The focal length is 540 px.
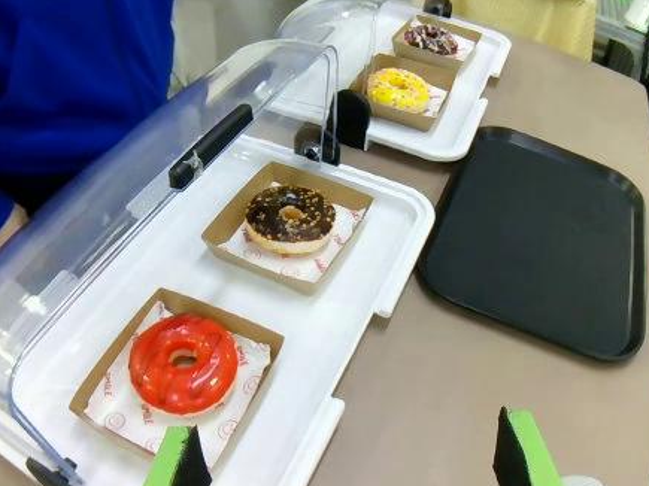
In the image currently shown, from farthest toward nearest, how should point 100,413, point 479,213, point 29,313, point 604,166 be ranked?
1. point 604,166
2. point 479,213
3. point 100,413
4. point 29,313

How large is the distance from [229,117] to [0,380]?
23.1 centimetres

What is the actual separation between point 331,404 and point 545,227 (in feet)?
1.188

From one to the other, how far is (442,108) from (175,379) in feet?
1.754

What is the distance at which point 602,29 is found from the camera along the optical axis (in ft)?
4.064

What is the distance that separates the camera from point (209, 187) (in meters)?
0.625

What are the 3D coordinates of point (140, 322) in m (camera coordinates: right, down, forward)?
(-0.168, 0.072, 0.472)

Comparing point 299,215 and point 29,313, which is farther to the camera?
point 299,215

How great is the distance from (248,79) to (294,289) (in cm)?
20.7

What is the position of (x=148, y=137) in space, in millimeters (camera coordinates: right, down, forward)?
(-130, -79, 384)

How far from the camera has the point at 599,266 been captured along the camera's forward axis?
585 mm

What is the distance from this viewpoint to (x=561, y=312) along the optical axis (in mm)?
534

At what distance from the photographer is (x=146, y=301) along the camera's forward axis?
0.481 metres

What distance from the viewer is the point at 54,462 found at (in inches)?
13.01

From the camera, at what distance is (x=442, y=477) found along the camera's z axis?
407mm

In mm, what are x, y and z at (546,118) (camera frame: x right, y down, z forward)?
(355, -201, 801)

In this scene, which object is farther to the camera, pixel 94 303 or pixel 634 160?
pixel 634 160

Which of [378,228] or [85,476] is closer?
[85,476]

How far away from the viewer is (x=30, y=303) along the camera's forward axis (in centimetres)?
28.3

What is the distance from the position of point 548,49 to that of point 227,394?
93.6cm

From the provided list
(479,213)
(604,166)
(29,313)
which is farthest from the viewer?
(604,166)

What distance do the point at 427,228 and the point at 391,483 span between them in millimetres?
277

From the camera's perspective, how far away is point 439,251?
23.02 inches
